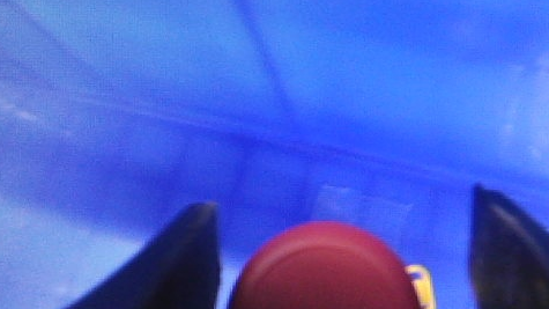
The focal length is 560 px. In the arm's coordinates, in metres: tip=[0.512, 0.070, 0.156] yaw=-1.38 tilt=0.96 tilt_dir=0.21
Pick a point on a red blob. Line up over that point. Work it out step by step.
Red blob: at (325, 304)
Where the gripper would land: (344, 239)
Gap right in the picture ≈ -0.004 m
Gap up in the picture ≈ -0.015 m
Picture right, in the arm's axes = (cos(yaw), sin(yaw)) = (cos(-1.38), sin(-1.38)) = (0.190, -0.982)
Picture up, in the arm's axes = (-sin(yaw), cos(yaw)) = (0.982, 0.190)
Move = gap right * picture right + gap up * picture up = -0.004 * (0.190, -0.982) + (-0.015) * (0.982, 0.190) = (-0.015, 0.001) m
New position = tip + move = (0.512, 0.070) + (-0.015, 0.001) = (0.497, 0.071) m
Distance to move = sqrt((-0.015)^2 + 0.001^2) = 0.015 m
Already lined up (within 0.02 m)? 0.015 < 0.02, so yes
